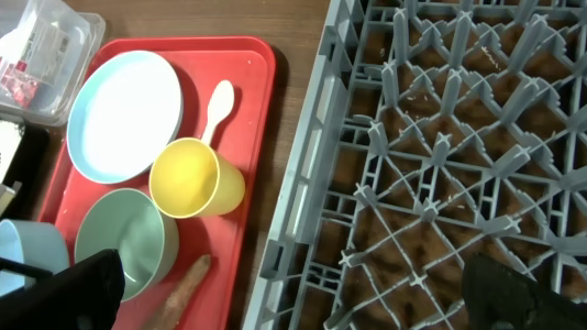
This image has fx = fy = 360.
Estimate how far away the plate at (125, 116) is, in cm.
46.5
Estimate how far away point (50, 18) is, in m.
0.484
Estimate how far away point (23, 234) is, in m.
0.365
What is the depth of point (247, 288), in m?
0.369
